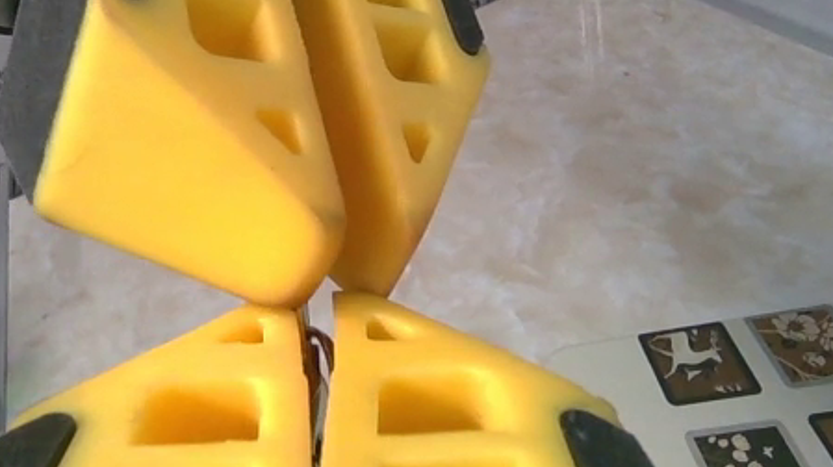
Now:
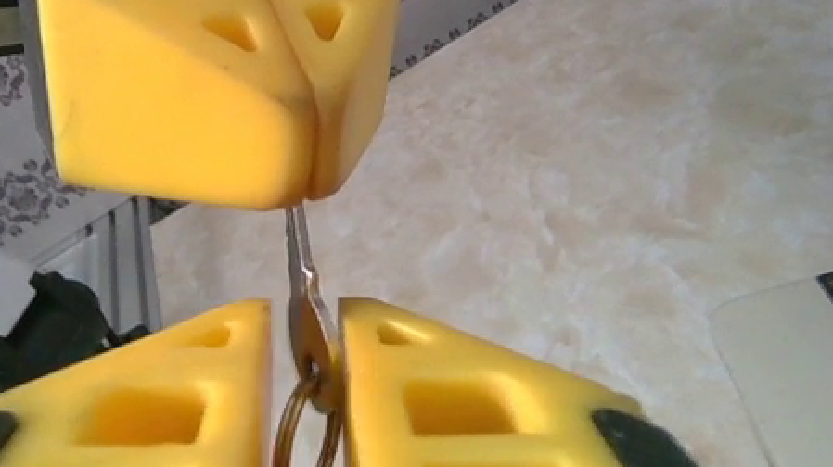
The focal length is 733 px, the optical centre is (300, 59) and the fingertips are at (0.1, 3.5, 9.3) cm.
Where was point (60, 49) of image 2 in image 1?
[93, 96]
